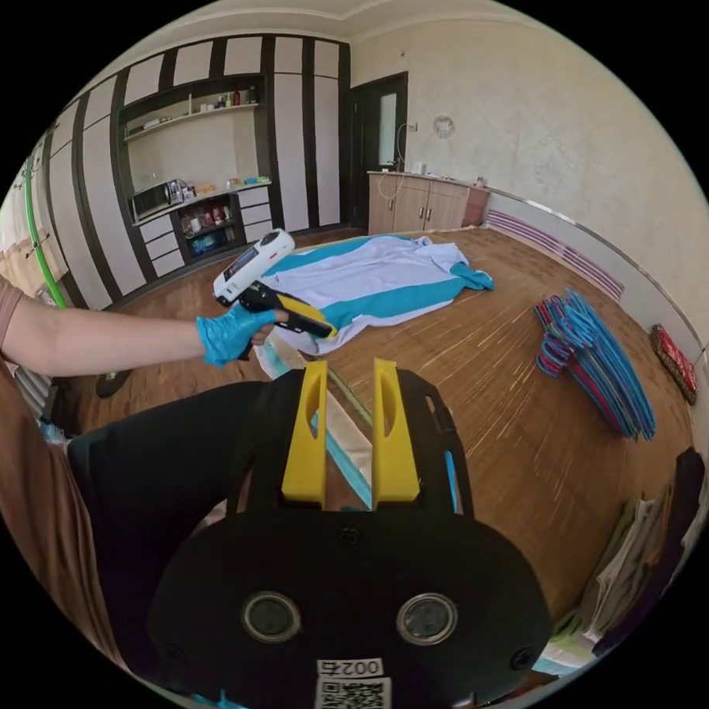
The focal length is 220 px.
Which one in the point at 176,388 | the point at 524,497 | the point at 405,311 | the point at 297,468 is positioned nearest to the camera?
the point at 297,468

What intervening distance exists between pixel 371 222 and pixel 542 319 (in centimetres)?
228.8

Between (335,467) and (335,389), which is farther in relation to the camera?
(335,389)

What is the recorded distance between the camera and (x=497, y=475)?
9.45 inches

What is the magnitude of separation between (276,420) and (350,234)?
344.5 centimetres

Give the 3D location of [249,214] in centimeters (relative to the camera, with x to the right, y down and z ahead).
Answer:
(-131.8, -179.0, 226.3)

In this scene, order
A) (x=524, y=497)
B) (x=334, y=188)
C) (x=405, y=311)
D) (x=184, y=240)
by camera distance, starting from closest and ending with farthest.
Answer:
(x=524, y=497) < (x=405, y=311) < (x=184, y=240) < (x=334, y=188)

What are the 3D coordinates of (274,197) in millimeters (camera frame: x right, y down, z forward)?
(-1021, -2033, 2306)

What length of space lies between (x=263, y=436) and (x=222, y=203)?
10.970ft

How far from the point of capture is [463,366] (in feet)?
1.268

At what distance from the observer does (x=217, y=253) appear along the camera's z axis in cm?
231.6

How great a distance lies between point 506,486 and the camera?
0.747 ft

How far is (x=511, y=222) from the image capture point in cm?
139.9

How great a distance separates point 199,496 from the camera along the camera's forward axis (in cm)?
18.4

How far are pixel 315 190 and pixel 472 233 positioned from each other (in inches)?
91.86

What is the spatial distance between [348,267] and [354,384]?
47.3cm

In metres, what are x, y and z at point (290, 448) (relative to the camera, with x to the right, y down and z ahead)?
(-0.022, 0.033, 0.070)

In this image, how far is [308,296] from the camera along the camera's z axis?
0.542 m

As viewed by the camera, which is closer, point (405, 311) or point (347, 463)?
point (347, 463)

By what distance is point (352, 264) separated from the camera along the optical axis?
2.270 feet

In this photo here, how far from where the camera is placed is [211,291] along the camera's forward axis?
5.903 feet

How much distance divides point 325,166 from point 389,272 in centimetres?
294.5

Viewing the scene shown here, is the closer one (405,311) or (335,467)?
(335,467)
